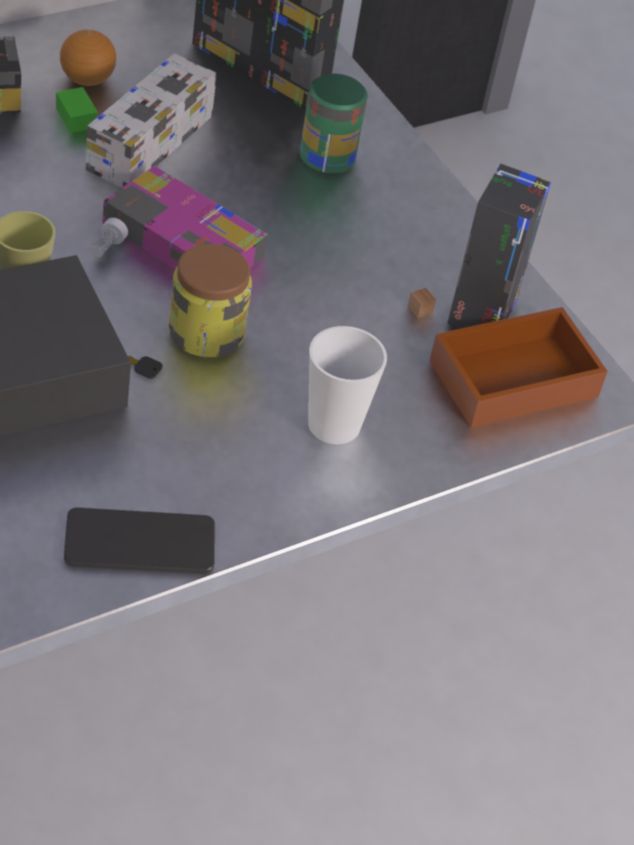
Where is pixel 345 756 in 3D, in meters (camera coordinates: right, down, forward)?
(0.040, 0.471, 2.543)

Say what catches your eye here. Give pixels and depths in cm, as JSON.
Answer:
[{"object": "block", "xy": [75, 109], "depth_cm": 231.3}, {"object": "box", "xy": [499, 247], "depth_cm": 205.9}]

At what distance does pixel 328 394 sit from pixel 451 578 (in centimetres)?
90.6

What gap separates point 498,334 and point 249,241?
0.318 m

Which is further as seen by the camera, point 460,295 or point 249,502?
point 460,295

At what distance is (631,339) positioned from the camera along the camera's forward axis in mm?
3208

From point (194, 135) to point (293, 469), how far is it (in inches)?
22.85

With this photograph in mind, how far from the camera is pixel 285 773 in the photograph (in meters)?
2.511

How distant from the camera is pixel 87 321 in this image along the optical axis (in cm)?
198.8

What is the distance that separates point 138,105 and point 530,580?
1010 mm

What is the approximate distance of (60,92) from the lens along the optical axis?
233.3 centimetres

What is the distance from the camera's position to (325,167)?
2.318 metres

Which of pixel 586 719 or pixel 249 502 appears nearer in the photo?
pixel 249 502

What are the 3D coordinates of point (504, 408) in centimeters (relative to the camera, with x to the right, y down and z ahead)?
(21.4, -1.6, 205.4)

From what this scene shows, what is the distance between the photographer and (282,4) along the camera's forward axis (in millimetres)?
2333

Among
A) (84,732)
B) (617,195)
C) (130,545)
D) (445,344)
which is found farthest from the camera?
(617,195)

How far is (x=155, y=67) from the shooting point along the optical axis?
2436 millimetres

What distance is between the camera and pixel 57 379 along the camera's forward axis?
1926 millimetres
